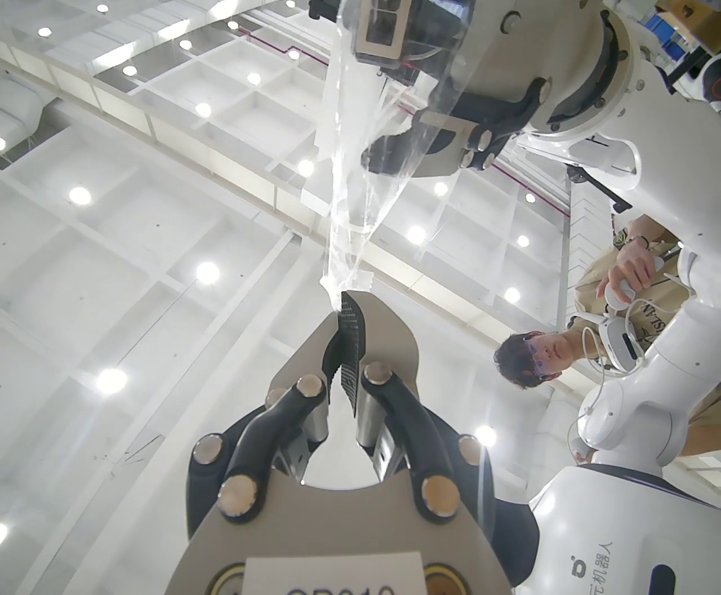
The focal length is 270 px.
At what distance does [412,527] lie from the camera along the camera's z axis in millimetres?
64

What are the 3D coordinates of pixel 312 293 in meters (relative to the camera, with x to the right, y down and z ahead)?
(-0.496, -0.091, 3.744)

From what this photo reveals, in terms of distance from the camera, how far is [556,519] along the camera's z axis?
34.2cm

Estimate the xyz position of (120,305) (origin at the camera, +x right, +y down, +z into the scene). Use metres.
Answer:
(-2.921, 0.027, 3.468)

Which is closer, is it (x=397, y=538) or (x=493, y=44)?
(x=397, y=538)

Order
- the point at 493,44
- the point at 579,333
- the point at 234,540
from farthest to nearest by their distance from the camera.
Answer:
the point at 579,333, the point at 493,44, the point at 234,540

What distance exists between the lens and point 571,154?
21.0 centimetres

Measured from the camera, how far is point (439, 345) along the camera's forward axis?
335.7 centimetres

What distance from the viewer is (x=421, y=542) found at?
0.203 feet

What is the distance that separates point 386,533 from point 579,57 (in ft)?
0.704

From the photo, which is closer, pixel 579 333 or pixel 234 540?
pixel 234 540

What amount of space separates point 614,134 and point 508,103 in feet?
0.466

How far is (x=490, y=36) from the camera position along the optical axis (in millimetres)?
108

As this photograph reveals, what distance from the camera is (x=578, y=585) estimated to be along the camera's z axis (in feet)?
0.854

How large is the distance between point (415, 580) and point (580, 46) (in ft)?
0.725

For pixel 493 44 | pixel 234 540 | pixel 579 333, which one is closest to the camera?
pixel 234 540

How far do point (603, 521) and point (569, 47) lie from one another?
1.475 ft

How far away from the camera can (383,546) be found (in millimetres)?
61

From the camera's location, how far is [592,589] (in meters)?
0.247

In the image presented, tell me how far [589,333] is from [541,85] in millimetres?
939

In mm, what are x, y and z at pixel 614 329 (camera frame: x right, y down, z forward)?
(721, 71, 691)

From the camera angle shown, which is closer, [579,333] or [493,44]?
[493,44]

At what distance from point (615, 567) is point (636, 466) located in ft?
0.462
